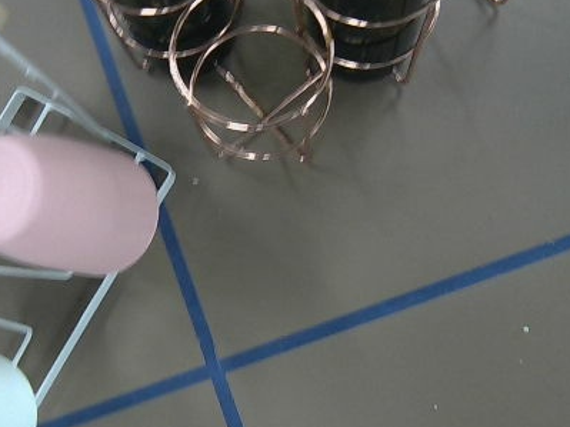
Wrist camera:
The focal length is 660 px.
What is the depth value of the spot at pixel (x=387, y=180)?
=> 451 millimetres
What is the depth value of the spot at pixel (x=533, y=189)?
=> 447 millimetres
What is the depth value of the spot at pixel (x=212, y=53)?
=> 456 millimetres
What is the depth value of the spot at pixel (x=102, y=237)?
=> 336 millimetres
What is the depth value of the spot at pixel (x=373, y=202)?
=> 448 millimetres
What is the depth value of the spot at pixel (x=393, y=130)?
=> 456 millimetres
